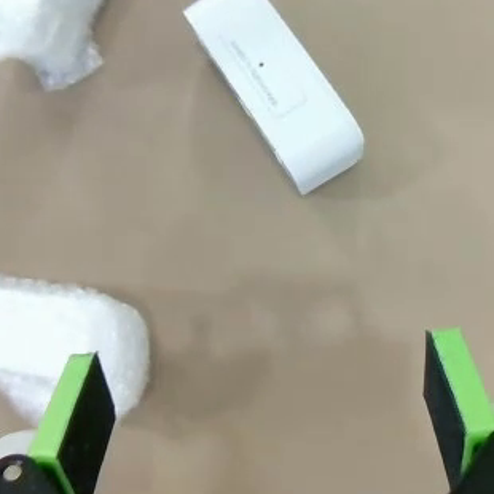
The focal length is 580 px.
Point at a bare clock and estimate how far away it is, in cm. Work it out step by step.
Position in the image: (274, 82)
Edge pixels: (242, 104), (312, 57)
Size in pixels = √((312 − 242)² + (104 − 57)²) = 84 px
Physical size ≈ 4.9 cm
Depth = focal length × physical size ÷ size in pixels = 580 × 4.9 ÷ 84 = 33.8 cm
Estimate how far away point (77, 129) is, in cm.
41.2
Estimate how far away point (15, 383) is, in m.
0.300
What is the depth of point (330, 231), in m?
0.379
